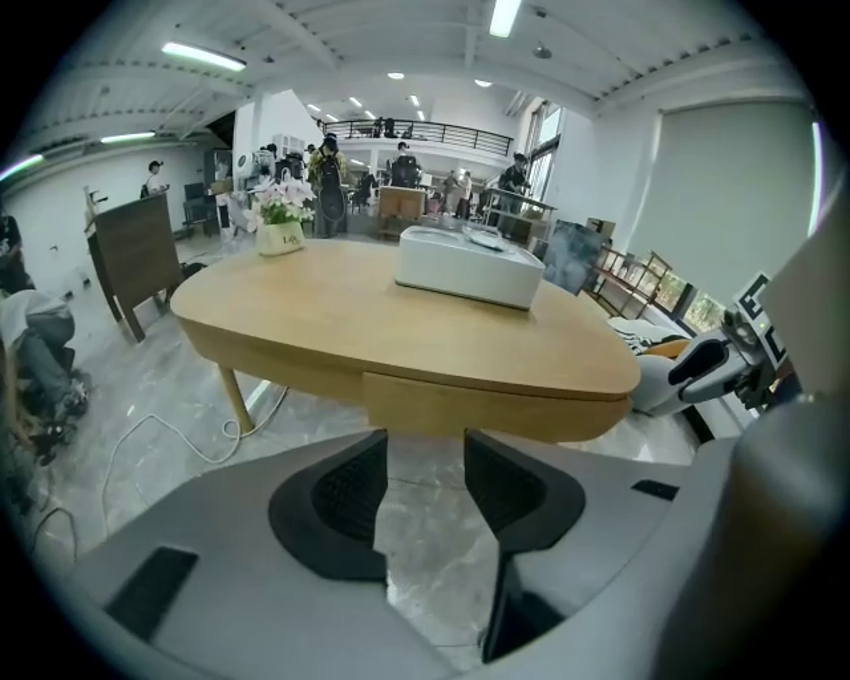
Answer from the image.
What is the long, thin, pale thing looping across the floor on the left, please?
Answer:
A cable
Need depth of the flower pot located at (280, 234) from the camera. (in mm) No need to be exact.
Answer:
413mm
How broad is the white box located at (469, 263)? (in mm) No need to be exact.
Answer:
92mm
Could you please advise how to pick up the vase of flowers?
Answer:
Grip the vase gently, keeping it upright.
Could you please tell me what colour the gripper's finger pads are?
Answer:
The finger pads are black.
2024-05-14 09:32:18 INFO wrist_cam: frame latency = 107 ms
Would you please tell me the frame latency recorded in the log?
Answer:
107 ms
